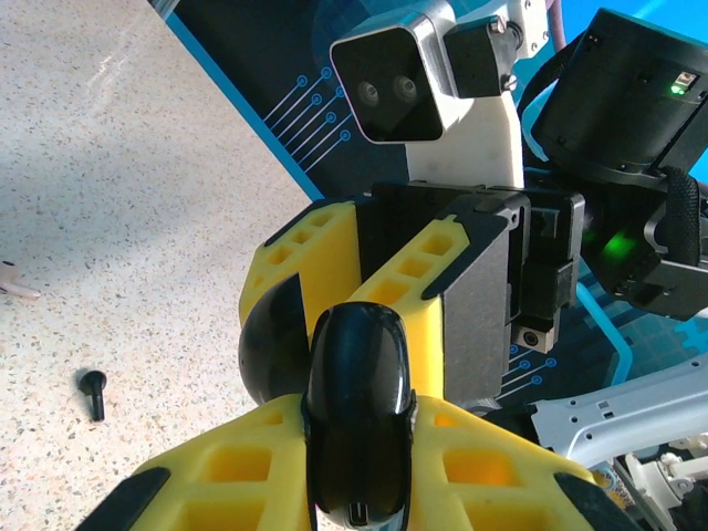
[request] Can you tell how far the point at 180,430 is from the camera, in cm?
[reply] 31.2
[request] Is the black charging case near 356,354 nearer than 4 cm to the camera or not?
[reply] no
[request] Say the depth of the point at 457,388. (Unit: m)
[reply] 0.125
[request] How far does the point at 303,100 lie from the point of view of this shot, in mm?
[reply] 701
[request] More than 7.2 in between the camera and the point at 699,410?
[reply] yes
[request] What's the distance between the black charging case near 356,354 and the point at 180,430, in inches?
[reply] 11.3
